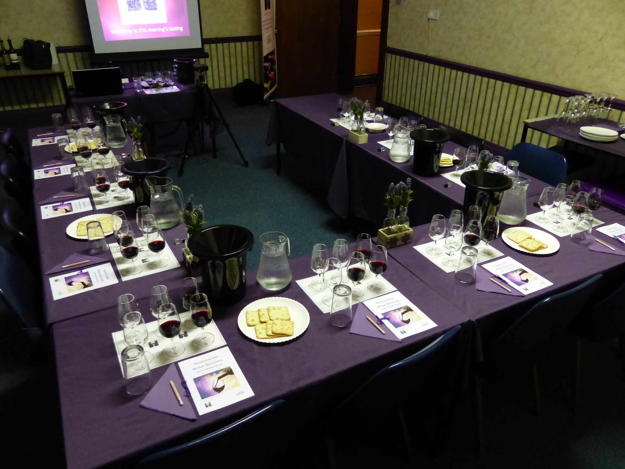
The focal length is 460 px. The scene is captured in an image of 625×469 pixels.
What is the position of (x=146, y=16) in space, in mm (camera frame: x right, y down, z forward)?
(-2266, -2962, 6243)

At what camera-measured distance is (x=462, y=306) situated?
171 cm

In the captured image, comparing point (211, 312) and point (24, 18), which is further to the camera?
point (24, 18)

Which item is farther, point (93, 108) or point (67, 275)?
point (93, 108)

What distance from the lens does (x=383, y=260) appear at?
1.81 metres

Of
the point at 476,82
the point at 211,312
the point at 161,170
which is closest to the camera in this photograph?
the point at 211,312

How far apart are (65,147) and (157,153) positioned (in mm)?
2087

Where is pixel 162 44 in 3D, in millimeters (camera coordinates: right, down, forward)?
(-2130, -2691, 6492)

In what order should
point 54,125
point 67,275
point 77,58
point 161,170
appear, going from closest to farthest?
point 67,275, point 161,170, point 54,125, point 77,58

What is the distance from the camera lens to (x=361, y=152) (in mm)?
3293

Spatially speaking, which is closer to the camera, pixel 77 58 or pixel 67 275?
pixel 67 275

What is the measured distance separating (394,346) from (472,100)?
4.32m

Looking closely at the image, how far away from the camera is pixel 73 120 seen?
11.2 feet

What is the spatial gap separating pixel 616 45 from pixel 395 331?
361 cm

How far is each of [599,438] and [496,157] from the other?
162 centimetres

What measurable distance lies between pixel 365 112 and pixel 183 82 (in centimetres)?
218

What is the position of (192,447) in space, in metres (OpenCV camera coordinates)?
(-0.28, 0.49, 1.06)

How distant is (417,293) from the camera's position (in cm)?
178

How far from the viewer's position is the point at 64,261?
1946 millimetres

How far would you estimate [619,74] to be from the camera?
12.4 feet

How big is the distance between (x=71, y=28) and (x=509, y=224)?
248 inches

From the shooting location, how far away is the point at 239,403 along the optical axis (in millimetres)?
1316

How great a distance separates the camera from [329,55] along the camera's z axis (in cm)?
694
